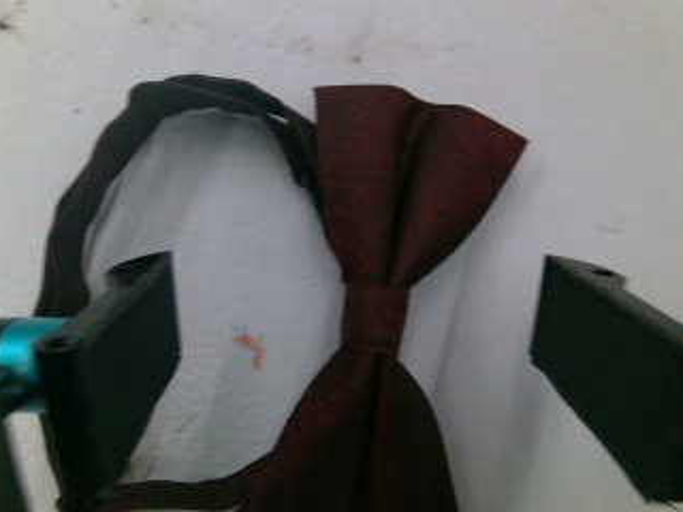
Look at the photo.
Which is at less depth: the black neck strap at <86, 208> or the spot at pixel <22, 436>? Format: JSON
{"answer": "spot at pixel <22, 436>"}
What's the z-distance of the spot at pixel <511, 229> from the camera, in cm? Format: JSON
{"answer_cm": 13.0}
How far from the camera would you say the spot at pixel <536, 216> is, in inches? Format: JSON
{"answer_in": 5.1}
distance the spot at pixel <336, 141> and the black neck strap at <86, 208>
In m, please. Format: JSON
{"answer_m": 0.077}
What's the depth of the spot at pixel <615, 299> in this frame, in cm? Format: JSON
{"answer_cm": 7.7}
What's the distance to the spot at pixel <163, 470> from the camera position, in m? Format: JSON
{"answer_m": 0.120}
